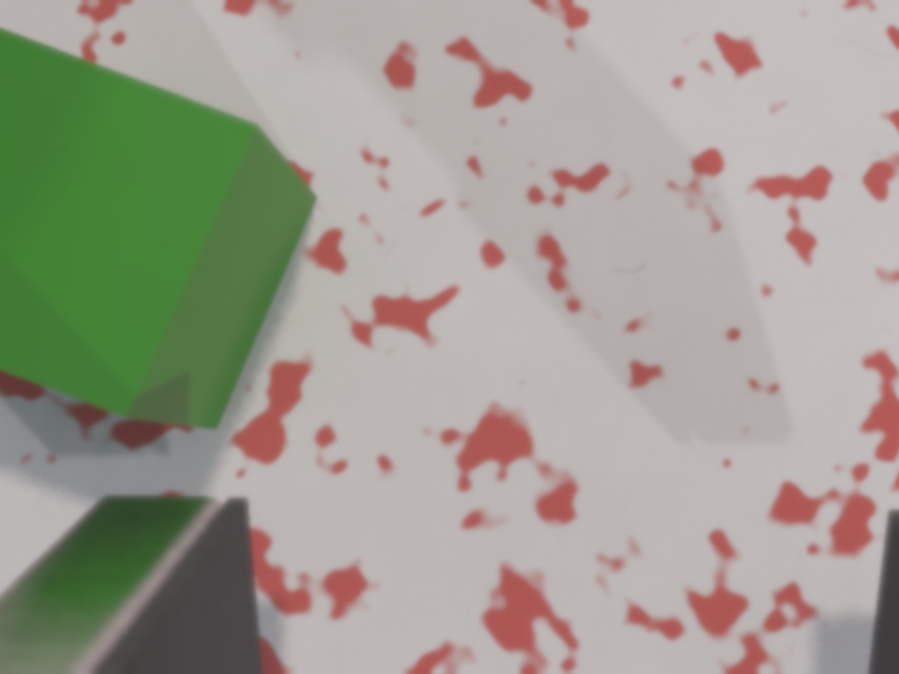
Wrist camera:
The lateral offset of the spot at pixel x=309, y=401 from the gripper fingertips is 3.4cm left.
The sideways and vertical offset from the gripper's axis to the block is 4.6cm left and 3.8cm up.
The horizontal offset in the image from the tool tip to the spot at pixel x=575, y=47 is 0.1cm right.
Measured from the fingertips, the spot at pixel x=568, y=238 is 4.9cm away.
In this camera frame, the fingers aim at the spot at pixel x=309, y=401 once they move up.
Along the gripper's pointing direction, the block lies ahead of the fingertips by 0.8cm.
